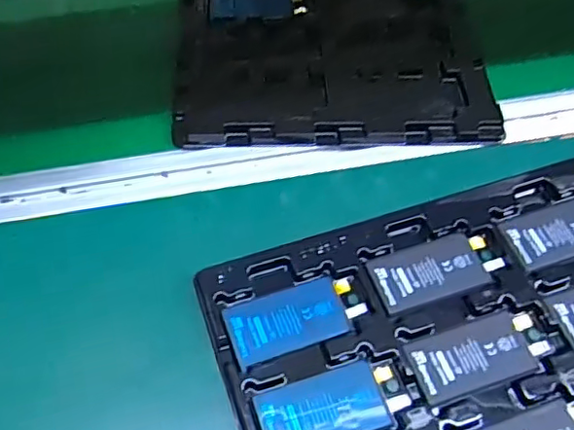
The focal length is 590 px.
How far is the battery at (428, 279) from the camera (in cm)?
42.9
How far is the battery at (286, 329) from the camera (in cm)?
40.8
